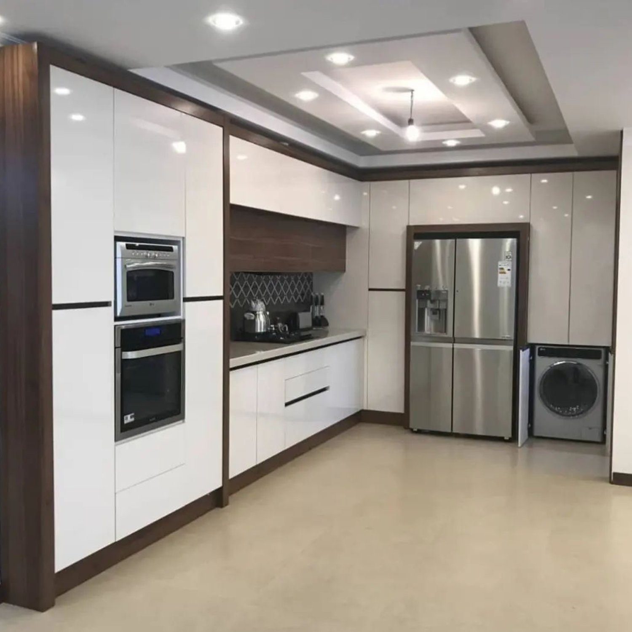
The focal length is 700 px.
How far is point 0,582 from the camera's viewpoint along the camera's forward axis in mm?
2963

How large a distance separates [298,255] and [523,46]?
8.32ft

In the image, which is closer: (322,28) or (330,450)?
(322,28)

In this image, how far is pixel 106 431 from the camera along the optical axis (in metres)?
3.17

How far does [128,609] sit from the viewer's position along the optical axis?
291cm

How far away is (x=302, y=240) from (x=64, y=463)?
308 centimetres

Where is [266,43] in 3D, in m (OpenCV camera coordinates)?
(-0.20, -1.11, 2.87)

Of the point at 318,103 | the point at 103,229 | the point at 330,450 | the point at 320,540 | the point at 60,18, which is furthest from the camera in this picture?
the point at 330,450

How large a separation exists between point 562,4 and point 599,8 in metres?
0.15

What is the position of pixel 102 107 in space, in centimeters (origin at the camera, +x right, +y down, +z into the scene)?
(-94, -92, 309)

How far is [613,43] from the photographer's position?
2.85 metres

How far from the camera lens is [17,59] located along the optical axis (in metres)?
2.80

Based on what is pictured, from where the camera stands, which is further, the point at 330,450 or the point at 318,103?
the point at 330,450

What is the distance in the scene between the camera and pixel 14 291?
2.84m

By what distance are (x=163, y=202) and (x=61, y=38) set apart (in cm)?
91

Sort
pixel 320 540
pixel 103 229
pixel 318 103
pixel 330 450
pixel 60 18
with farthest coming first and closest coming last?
pixel 330 450
pixel 318 103
pixel 320 540
pixel 103 229
pixel 60 18

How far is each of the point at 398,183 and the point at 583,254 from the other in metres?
1.69

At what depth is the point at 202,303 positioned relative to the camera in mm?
3871

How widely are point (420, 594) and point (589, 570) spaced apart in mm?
886

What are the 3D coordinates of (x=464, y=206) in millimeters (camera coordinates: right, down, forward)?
(1282, -943, 6059)

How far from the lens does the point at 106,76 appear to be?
3.11 metres

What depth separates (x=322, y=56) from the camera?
3.44 m

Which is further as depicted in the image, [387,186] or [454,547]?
[387,186]
